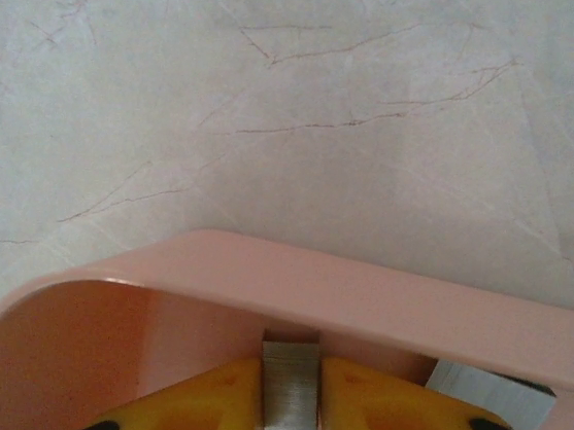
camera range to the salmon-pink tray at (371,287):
7 centimeters.
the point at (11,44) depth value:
8 centimeters.
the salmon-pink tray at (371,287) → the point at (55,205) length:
7 centimeters.
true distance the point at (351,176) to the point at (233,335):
4 centimeters.
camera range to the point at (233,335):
9 centimeters.
